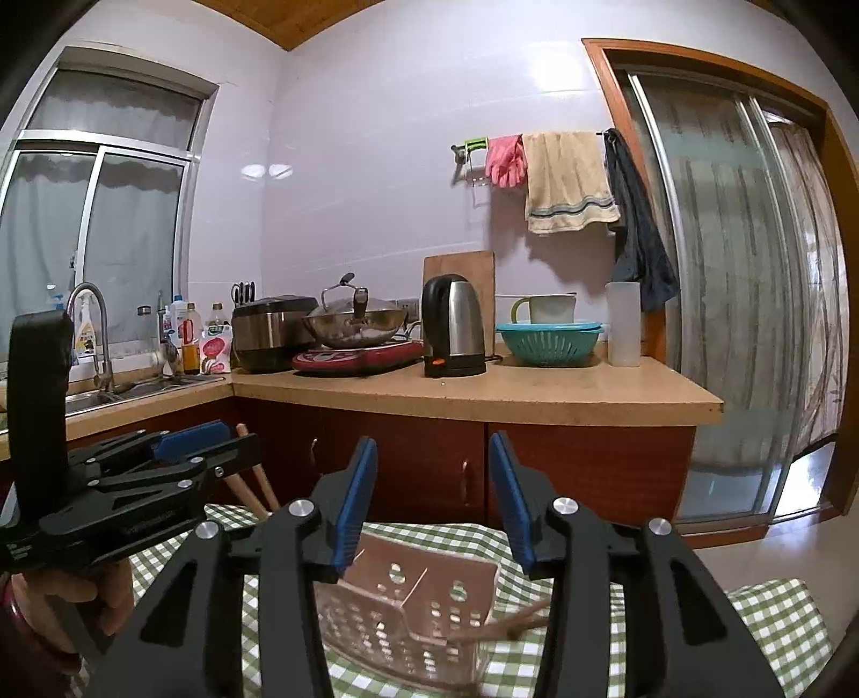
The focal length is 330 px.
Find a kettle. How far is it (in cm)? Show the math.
Location: (451, 321)
Edges: (422, 327), (481, 323)
Size in pixels = sqrt((481 - 422)**2 + (327 - 323)**2) = 59 px
Physical size ~ 13.8 cm
Depth = focal length * physical size / size in pixels = 330 * 13.8 / 59 = 77.2 cm
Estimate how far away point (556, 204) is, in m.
0.88
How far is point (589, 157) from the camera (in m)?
0.80
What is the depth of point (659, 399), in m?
0.43
